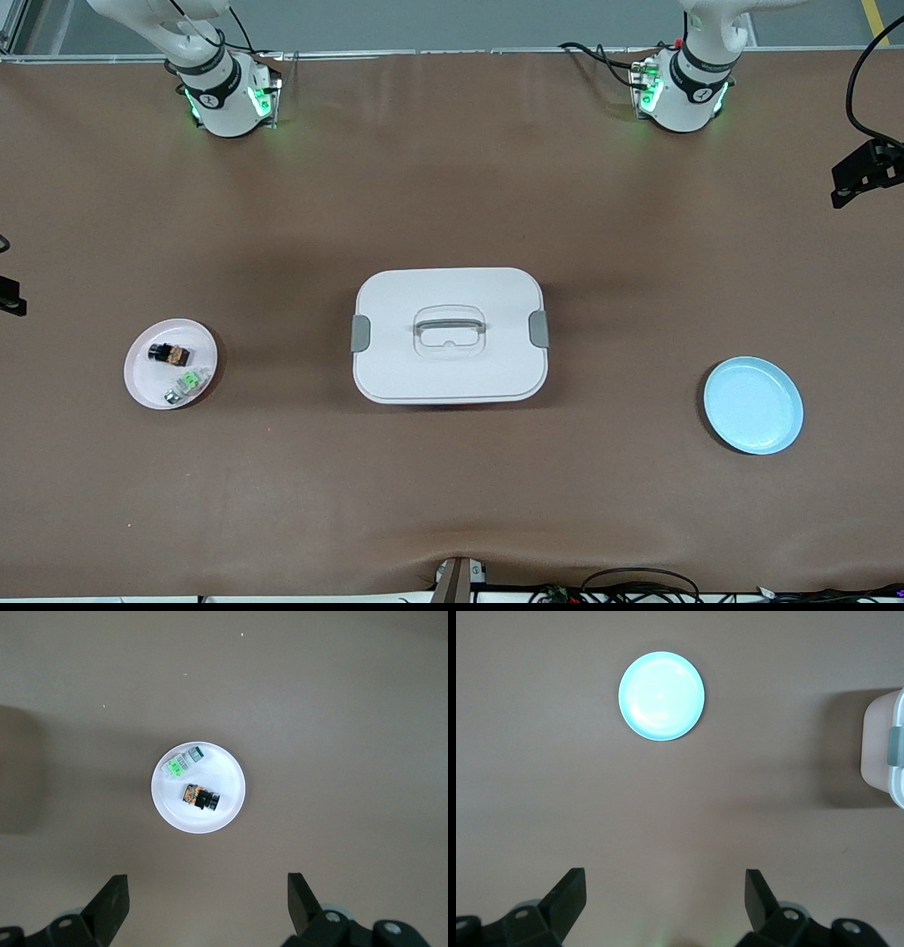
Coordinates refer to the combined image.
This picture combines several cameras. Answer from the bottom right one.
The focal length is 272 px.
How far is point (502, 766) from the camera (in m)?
0.646
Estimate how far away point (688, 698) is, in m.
0.587
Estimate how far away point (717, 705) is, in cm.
59.2
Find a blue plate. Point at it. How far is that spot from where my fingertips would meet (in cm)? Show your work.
Where the fingertips would meet: at (665, 884), depth: about 16.4 cm
Blue plate: at (661, 696), depth: about 59.1 cm
Ahead = object depth - fingertip depth = 59.1 - 16.4 = 42.7 cm
Right of the fingertips: about -3.5 cm
Down from the fingertips: about -25.0 cm
Straight-line distance = sqrt(ahead^2 + right^2 + down^2) = sqrt(42.7^2 + (-3.5)^2 + (-25.0)^2) = 49.6 cm
